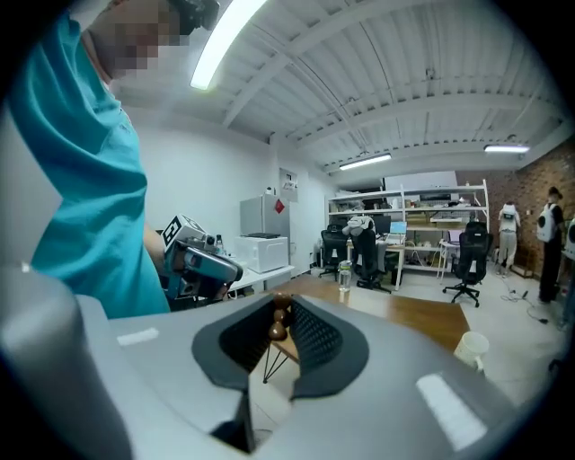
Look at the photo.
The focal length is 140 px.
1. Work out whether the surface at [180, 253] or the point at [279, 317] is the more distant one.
surface at [180, 253]
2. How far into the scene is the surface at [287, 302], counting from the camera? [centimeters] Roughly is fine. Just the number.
10
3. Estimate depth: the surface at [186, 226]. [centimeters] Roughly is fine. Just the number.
23
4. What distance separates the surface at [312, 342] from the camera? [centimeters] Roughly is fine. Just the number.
7
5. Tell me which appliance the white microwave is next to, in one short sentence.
The white microwave is next to a grey refrigerator.
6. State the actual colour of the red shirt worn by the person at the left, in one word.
Turquoise
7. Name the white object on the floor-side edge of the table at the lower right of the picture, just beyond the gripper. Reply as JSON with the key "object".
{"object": "mug"}
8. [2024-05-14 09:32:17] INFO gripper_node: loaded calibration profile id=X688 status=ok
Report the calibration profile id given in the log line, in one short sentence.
The calibration profile id is X688.
